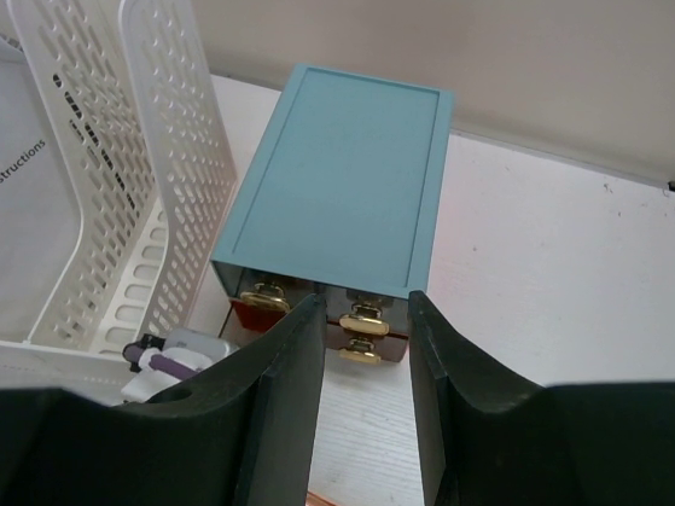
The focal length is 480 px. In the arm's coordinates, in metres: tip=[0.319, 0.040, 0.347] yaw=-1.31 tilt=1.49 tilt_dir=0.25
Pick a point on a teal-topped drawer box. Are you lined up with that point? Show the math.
Teal-topped drawer box: pixel (335, 211)
Going straight down, the gripper lands at: (347, 476)
Error right in the image: about -0.020 m
Error up in the image: about 0.170 m
Image right, in the arm's axes = (cos(yaw), sin(yaw)) = (cos(-1.31), sin(-1.31)) = (0.258, -0.966)
Image up, in the arm's axes = (-sin(yaw), cos(yaw)) = (0.966, 0.258)
Move = error right * image right + error up * image up = -0.020 * (0.258, -0.966) + 0.170 * (0.966, 0.258) = (0.159, 0.063) m
New position = tip + move = (0.319, 0.040) + (0.159, 0.063) = (0.478, 0.103) m
Distance to move = sqrt(0.159^2 + 0.063^2) = 0.171 m
Lined up (within 0.02 m)? 0.171 >= 0.02, so no
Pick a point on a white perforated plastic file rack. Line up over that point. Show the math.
White perforated plastic file rack: pixel (168, 207)
Going straight down, the gripper lands at: (347, 476)
Error right in the image: about -0.164 m
Error up in the image: about 0.190 m
Image right, in the arm's axes = (cos(yaw), sin(yaw)) = (cos(-1.31), sin(-1.31)) = (0.258, -0.966)
Image up, in the arm's axes = (-sin(yaw), cos(yaw)) = (0.966, 0.258)
Move = error right * image right + error up * image up = -0.164 * (0.258, -0.966) + 0.190 * (0.966, 0.258) = (0.141, 0.207) m
New position = tip + move = (0.319, 0.040) + (0.141, 0.207) = (0.460, 0.247) m
Distance to move = sqrt(0.141^2 + 0.207^2) = 0.250 m
Lined up before moving (within 0.02 m)? 0.250 >= 0.02, so no
